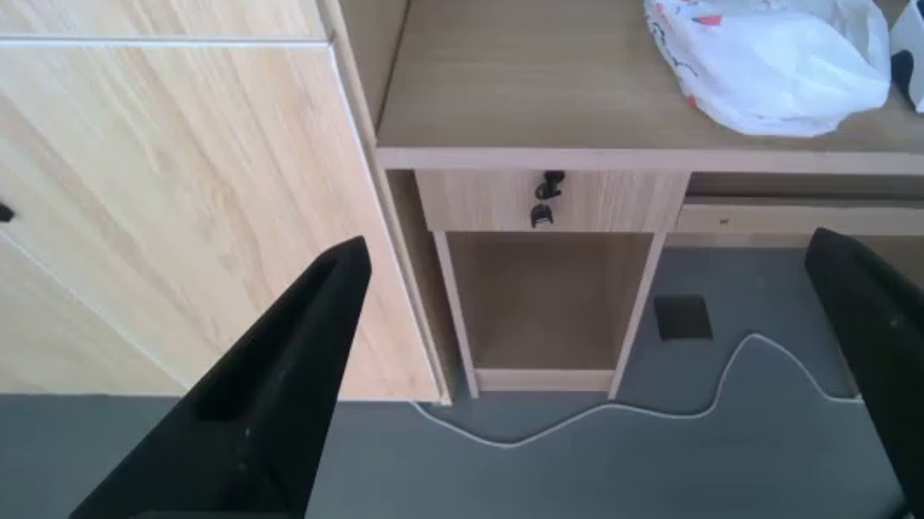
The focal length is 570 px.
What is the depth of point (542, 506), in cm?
102.9
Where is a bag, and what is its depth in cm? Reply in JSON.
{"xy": [769, 32], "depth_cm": 52.4}
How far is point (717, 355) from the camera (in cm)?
119.9
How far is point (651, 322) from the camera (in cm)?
124.1
